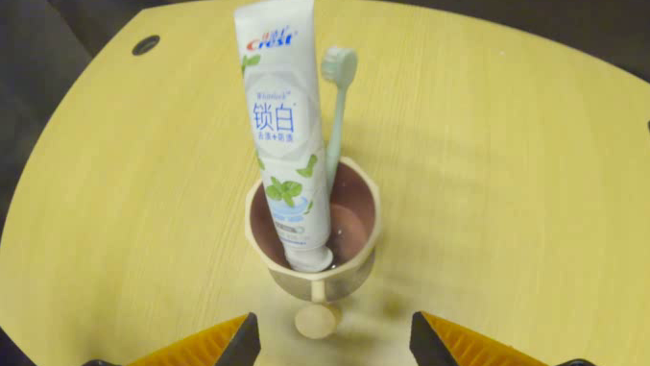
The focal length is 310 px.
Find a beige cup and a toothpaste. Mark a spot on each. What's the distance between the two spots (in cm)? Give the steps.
Beige cup: at (360, 194), depth ≈ 17.6 cm
Toothpaste: at (275, 33), depth ≈ 11.2 cm
Offset across the image ≈ 8.7 cm
Depth offset = 17.6 - 11.2 = 6.4 cm
Total distance = √(offset across the image² + depth offset²) = √(8.7² + 6.4²) = 10.8 cm
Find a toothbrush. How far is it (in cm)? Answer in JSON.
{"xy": [339, 66], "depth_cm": 13.4}
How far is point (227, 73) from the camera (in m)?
0.326
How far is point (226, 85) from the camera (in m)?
0.318
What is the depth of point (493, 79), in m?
0.315
